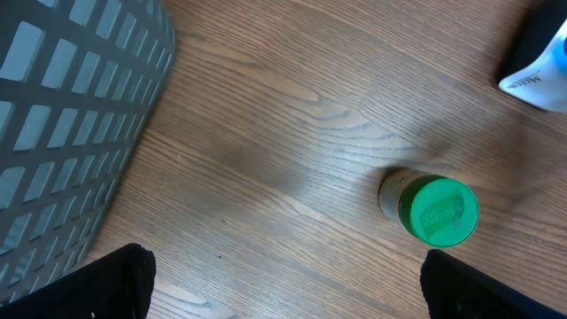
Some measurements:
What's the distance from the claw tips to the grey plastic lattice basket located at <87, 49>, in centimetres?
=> 16.7 cm
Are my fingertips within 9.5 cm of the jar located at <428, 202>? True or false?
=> false
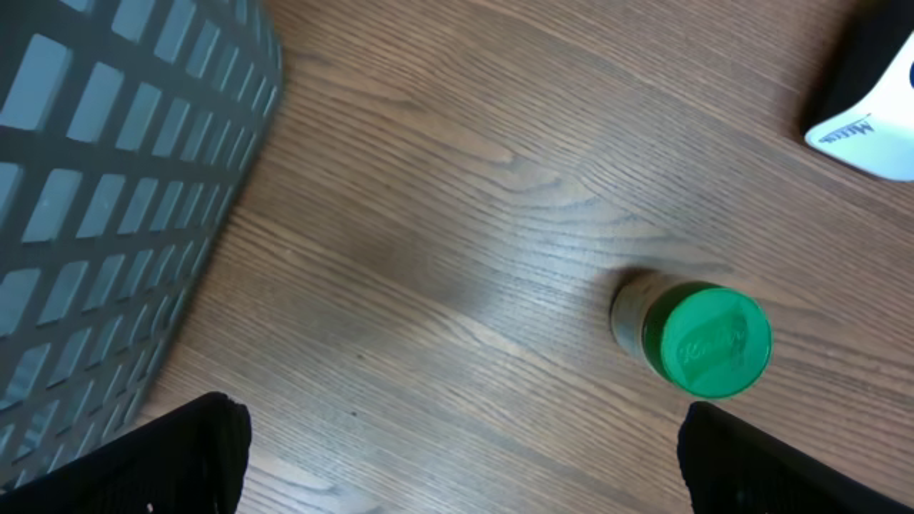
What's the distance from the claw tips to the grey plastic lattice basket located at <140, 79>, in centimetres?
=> 16.6 cm
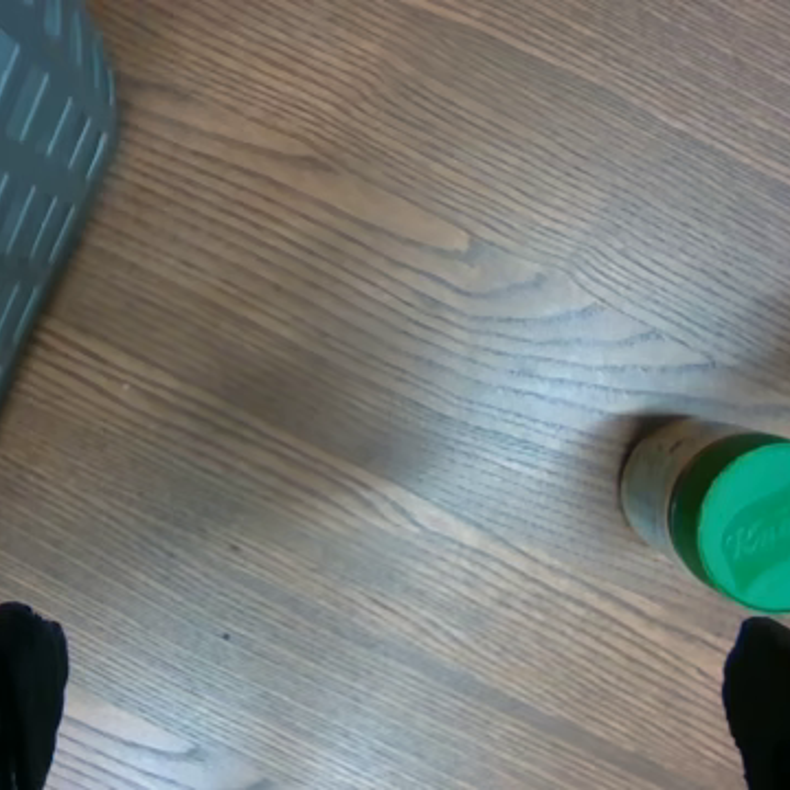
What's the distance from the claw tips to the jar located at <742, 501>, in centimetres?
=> 21.3 cm
